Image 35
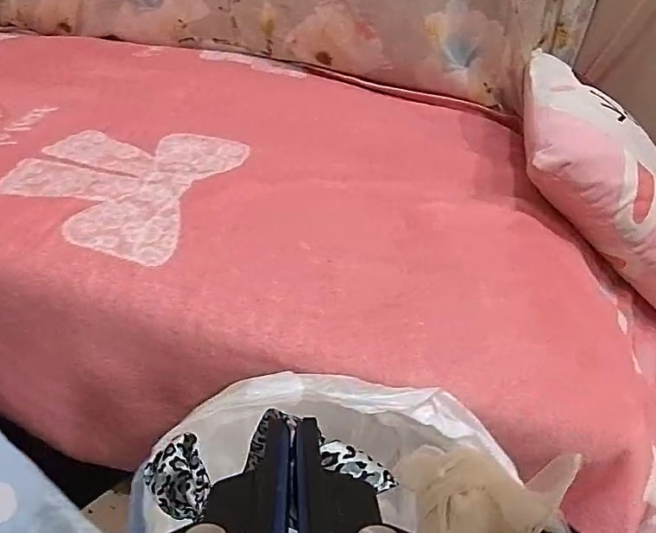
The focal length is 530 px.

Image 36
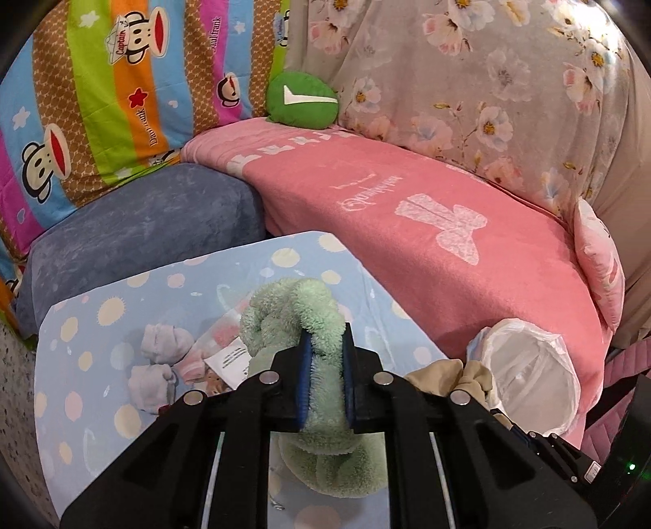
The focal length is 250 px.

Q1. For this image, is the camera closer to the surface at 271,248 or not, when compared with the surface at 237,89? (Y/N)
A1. Y.

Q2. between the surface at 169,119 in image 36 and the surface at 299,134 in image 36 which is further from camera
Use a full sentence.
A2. Of the surface at 169,119 in image 36 and the surface at 299,134 in image 36, the more distant from the viewpoint is the surface at 299,134 in image 36.

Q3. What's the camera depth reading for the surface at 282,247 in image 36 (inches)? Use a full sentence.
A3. From the lens, the surface at 282,247 in image 36 is about 18.4 in away.

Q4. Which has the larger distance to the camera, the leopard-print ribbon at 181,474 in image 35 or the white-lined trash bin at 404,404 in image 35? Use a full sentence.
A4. When the leopard-print ribbon at 181,474 in image 35 and the white-lined trash bin at 404,404 in image 35 are compared by camera distance, the farther is the white-lined trash bin.

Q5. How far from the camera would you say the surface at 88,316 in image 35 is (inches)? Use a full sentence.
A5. The surface at 88,316 in image 35 sits 15.7 in from the camera.

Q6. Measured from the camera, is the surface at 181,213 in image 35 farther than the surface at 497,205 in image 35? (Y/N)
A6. N.

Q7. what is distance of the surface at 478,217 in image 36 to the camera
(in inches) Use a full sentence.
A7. The surface at 478,217 in image 36 has a depth from the camera of 23.3 in.

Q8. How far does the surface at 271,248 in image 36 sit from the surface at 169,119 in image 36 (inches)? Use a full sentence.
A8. Going straight from the surface at 169,119 in image 36 to the surface at 271,248 in image 36 covers 26.2 in.

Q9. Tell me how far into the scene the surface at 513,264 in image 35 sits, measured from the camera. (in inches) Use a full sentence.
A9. As far as I can tell, the surface at 513,264 in image 35 is 21.8 in from the camera.

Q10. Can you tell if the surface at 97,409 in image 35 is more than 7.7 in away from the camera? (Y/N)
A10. Y.

